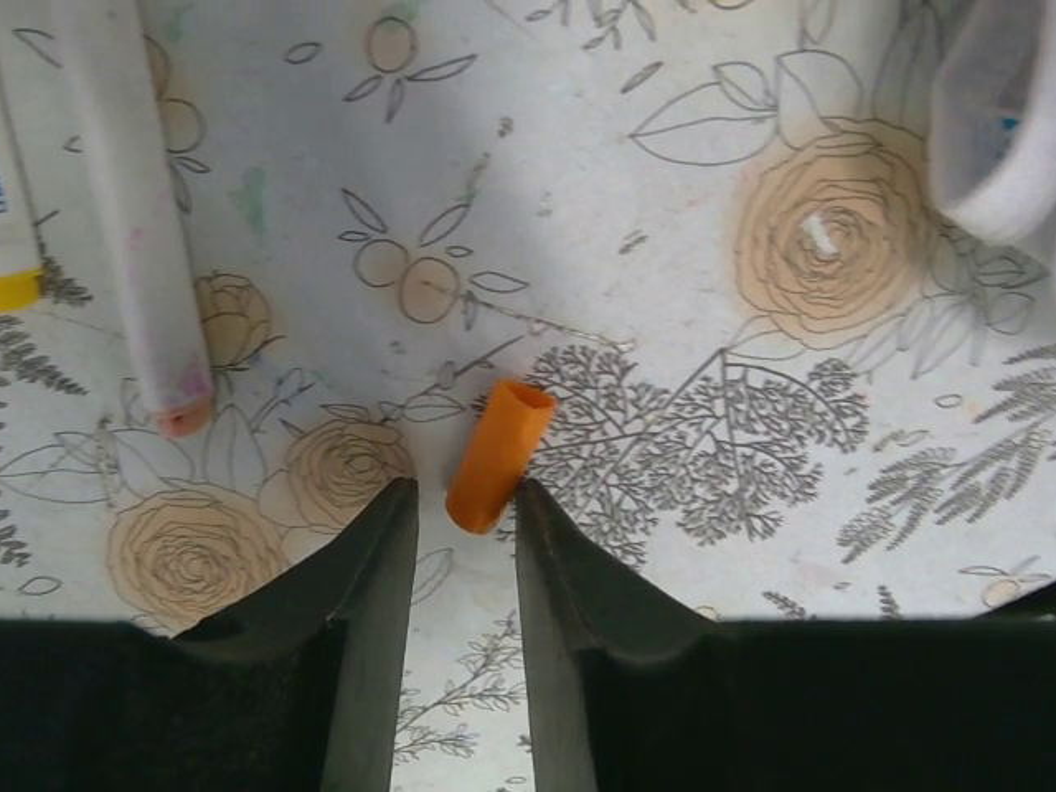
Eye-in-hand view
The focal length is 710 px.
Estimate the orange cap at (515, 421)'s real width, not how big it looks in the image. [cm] 1.3 cm
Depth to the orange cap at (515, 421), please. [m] 0.137 m
